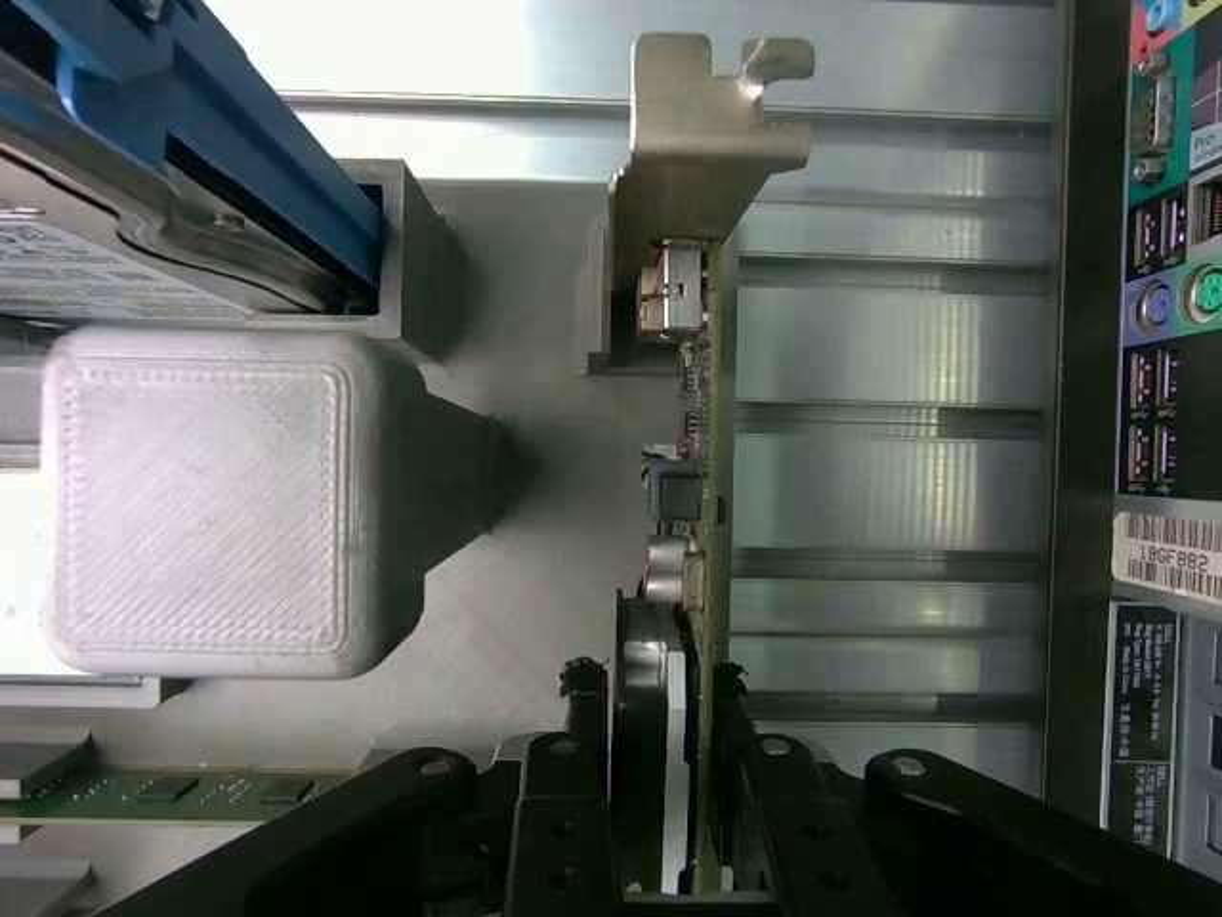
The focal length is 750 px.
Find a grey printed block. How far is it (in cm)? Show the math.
Pixel: (209, 497)
Edges: (265, 677), (271, 331)
Span in the image = √((271 - 265)² + (677 - 331)²) = 346 px
Actual span ≈ 2.7 cm
Distance = focal length × actual span / span in the image = 750 × 2.7 / 346 = 5.9 cm
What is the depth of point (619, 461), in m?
0.20
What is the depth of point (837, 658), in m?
0.20
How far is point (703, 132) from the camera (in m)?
0.08
